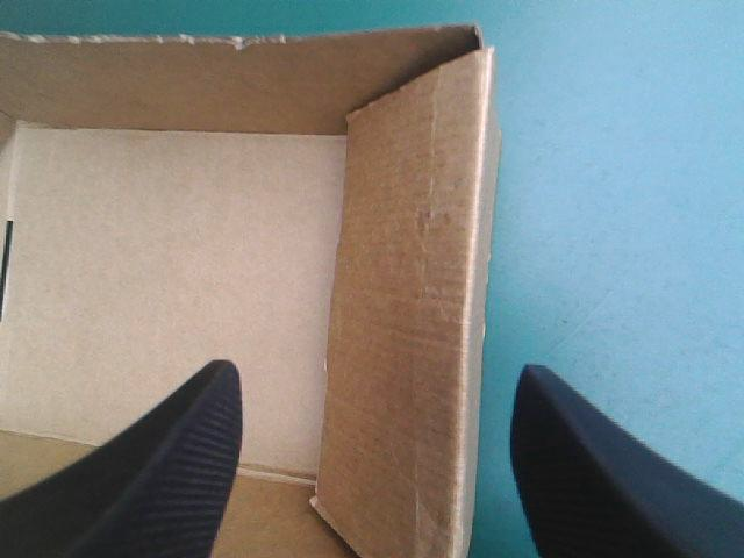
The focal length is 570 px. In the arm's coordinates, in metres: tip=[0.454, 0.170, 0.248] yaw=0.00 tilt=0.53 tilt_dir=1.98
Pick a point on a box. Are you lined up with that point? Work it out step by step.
Box: pixel (267, 204)
Going straight down, the gripper lands at: (445, 357)
Error right in the image ≈ -0.091 m
Error up in the image ≈ 0.076 m
Image right, in the arm's axes = (cos(yaw), sin(yaw)) = (cos(0.00), sin(0.00)) = (1.000, 0.000)
Image up, in the arm's axes = (-sin(yaw), cos(yaw)) = (0.000, 1.000)
Move = error right · image right + error up · image up = -0.091 · (1.000, 0.000) + 0.076 · (0.000, 1.000) = (-0.091, 0.076) m
New position = tip + move = (0.454, 0.170) + (-0.091, 0.076) = (0.363, 0.246) m
Distance to move = √((-0.091)² + 0.076²) = 0.119 m
Lined up (within 0.02 m)? 0.119 ≥ 0.02, so no
